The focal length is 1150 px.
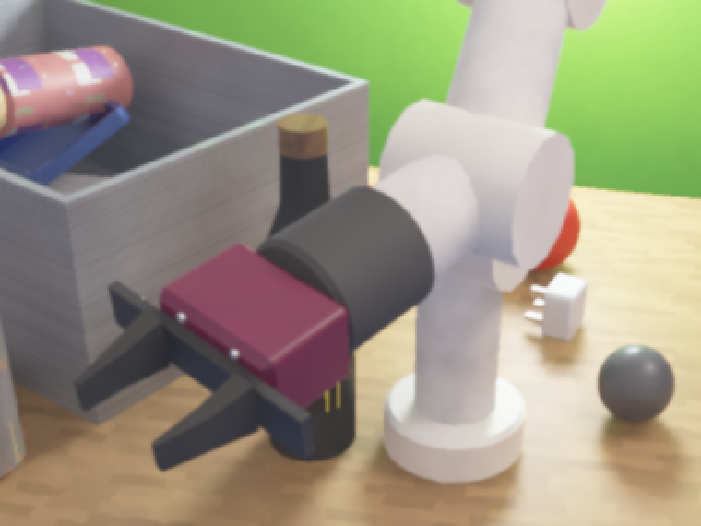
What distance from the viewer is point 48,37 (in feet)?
3.872

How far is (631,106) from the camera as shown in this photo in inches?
48.72

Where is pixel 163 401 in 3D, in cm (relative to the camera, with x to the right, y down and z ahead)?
(-13.3, 10.0, 84.5)

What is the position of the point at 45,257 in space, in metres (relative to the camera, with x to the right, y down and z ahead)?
(-0.196, -0.003, 0.779)

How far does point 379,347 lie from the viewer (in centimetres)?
90.4

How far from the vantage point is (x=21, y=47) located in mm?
1160

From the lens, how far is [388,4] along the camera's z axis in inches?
49.29

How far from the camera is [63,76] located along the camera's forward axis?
1.016m

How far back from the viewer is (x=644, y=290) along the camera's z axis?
3.217 ft

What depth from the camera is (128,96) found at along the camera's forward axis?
1.068 m

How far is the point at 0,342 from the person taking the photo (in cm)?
73.9
